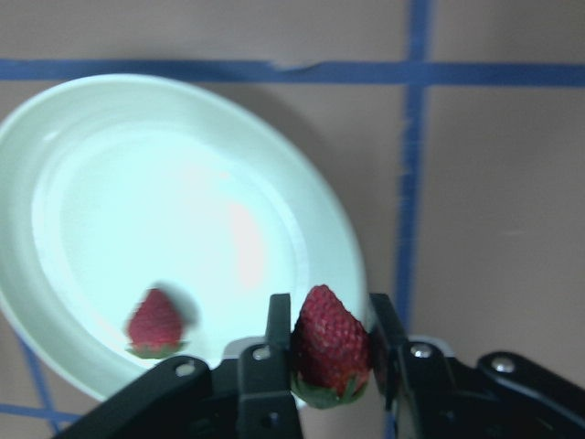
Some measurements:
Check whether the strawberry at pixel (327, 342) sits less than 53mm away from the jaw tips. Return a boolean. True
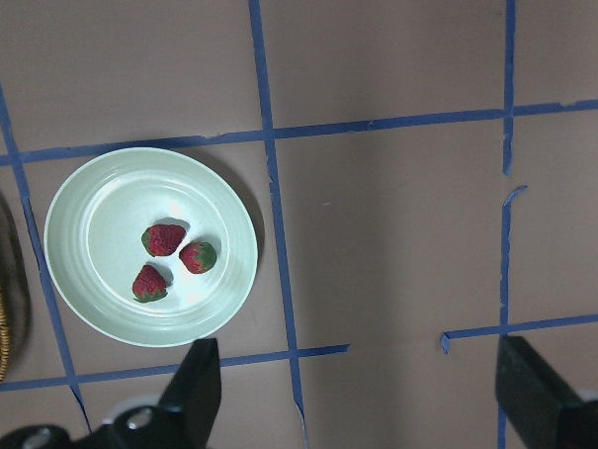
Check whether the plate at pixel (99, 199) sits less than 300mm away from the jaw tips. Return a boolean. False
